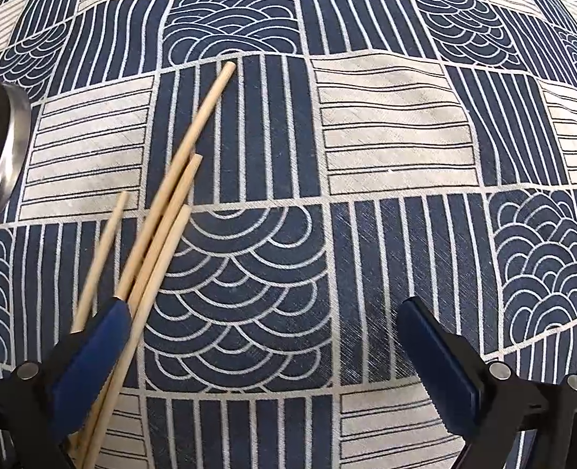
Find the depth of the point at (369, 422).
10.9 centimetres
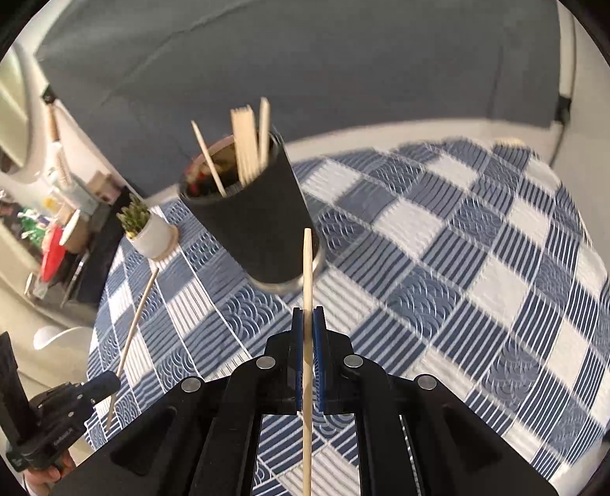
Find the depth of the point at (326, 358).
8.1 centimetres
